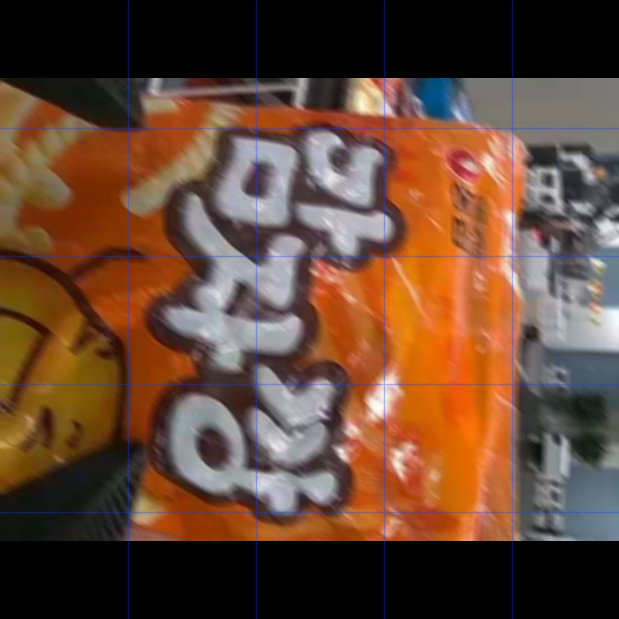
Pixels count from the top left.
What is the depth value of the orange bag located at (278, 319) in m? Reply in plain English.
Roughly 0.190 m.

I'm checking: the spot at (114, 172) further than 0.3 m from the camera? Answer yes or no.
no

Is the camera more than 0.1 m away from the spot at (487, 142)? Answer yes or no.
yes

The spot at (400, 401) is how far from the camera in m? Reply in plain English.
The camera is 0.191 m from the spot at (400, 401).

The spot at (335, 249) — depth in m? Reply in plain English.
Approximately 0.196 m.

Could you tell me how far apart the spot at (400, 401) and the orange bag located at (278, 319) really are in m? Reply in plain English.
Around 0.042 m.

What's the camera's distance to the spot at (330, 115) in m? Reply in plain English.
Estimated at 0.218 m.

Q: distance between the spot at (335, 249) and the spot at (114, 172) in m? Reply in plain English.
Roughly 0.067 m in a straight line.

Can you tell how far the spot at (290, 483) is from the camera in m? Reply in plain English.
0.188 m or so.

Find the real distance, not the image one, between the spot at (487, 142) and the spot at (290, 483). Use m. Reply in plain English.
About 0.139 m.

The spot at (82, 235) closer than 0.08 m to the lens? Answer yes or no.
no

